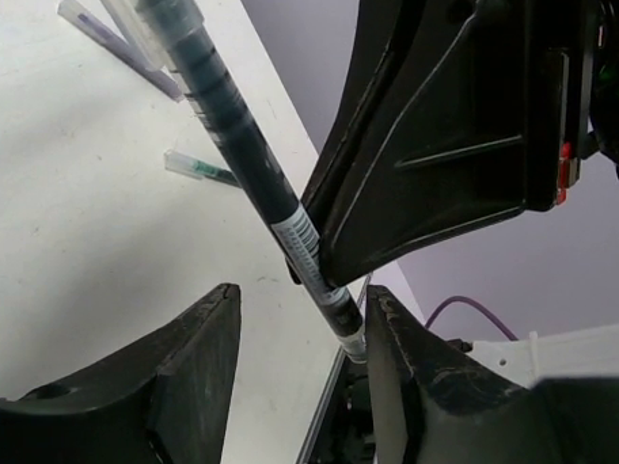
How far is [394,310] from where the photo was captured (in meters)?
0.117

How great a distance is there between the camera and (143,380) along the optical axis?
0.080 metres

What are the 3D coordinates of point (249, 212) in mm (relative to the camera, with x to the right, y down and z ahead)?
(-58, -19, 518)

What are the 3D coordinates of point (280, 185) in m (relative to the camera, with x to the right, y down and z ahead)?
(-0.006, -0.010, 0.116)

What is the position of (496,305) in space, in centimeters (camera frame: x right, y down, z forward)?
(28.7, 11.4, 81.2)

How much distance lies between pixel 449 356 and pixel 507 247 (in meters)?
0.714

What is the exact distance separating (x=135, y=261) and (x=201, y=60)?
1.000 feet

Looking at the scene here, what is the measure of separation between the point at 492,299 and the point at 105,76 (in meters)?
0.634

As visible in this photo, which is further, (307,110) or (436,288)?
(436,288)

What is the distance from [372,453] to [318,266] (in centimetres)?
51.5

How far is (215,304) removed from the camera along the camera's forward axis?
0.408 feet

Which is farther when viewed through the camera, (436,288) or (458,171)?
(436,288)

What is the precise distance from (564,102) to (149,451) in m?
0.146

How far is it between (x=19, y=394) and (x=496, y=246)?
0.639m

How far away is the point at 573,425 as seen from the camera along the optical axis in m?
0.032

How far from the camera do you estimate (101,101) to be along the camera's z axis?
0.390 metres

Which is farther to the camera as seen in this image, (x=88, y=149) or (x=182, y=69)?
(x=88, y=149)

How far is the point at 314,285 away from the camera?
13.4cm

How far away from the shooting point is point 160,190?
41.9 centimetres

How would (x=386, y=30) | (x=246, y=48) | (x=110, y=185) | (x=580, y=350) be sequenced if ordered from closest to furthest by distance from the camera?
(x=386, y=30)
(x=110, y=185)
(x=580, y=350)
(x=246, y=48)

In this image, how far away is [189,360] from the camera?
0.091 m

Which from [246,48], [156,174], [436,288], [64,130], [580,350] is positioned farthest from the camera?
[436,288]

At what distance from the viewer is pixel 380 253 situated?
14.3 cm
